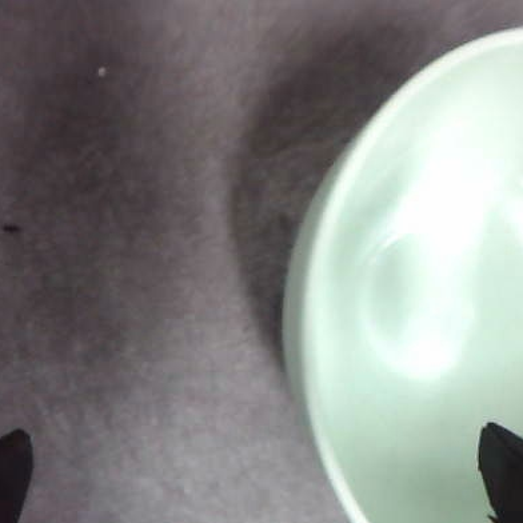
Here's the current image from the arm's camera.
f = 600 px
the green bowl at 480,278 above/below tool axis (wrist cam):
up 0.011 meters
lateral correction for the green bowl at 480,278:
right
